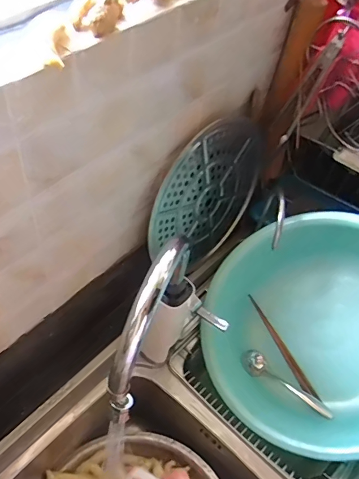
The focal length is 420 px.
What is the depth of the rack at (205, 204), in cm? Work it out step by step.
Opposite edges: (239, 115), (152, 261)
Physical size across the line of sight ≈ 28.9 cm
Size in pixels = sqrt((239 - 152)^2 + (261 - 115)^2) = 170 px
Distance from the camera = focal length * physical size / size in pixels = 420 * 28.9 / 170 = 71.4 cm
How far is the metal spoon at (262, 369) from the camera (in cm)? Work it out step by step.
Opposite edges: (245, 351), (330, 419)
Physical size across the line of sight ≈ 19.9 cm
Size in pixels = sqrt((330 - 245)^2 + (419 - 351)^2) = 109 px
Distance from the camera = focal length * physical size / size in pixels = 420 * 19.9 / 109 = 76.7 cm
